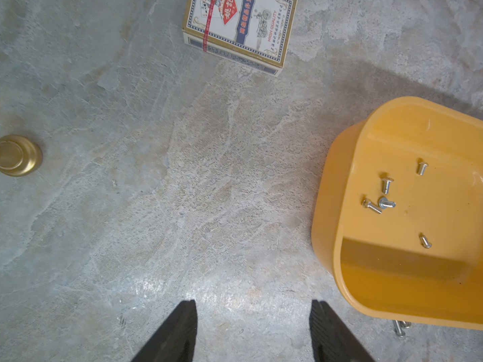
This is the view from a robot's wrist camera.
**What's the horizontal offset of the screw at [388, 180] from the tool tip in this view?**
right by 137 mm

**Quick check: fingertips to the box at [247, 31], along the approach axis, how far?**
158 mm

**What's the left-right and up-down distance between where the gripper is pointing and the box at [247, 31]?**
left by 7 mm, up by 108 mm

**Does the TCP fall short of the screw at [388, 180] after 100 mm along its heading?**
yes

